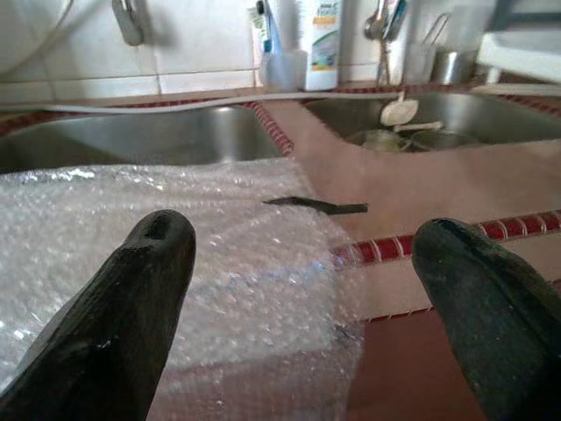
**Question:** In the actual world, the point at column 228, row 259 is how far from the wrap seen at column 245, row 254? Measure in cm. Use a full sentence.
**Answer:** As the crow flies, the point at column 228, row 259 to the wrap seen at column 245, row 254 is 1.2 cm.

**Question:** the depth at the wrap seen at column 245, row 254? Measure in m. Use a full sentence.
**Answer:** The distance between the lens and the wrap seen at column 245, row 254 is 0.232 m.

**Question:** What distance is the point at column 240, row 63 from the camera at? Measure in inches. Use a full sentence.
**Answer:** The range from the camera to the point at column 240, row 63 is 27.1 in.

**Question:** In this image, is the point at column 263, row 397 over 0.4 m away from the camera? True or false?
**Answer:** false

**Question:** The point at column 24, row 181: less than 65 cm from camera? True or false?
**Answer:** true

